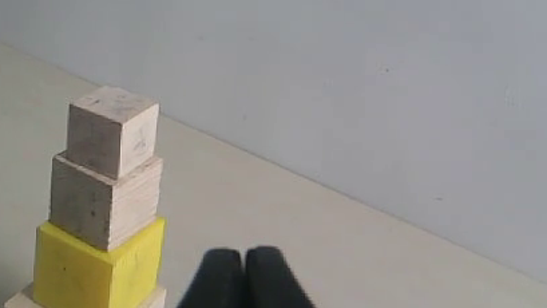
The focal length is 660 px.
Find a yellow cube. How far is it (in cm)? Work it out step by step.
Location: (92, 285)
Edges: (34, 277), (157, 277)
Apparent size = 157 - 34 = 123 px
Actual size ≈ 8.3 cm
Depth = focal length × actual size / apparent size = 660 × 8.3 / 123 = 44.5 cm
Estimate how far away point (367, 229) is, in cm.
73.9
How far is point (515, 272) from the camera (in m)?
0.713
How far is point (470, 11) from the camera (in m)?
0.660
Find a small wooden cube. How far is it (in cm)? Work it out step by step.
Location: (113, 119)
Edges: (67, 127), (156, 137)
Apparent size = √((156 - 67)² + (137 - 127)²) = 90 px
Actual size ≈ 5.5 cm
Depth = focal length × actual size / apparent size = 660 × 5.5 / 90 = 40.3 cm
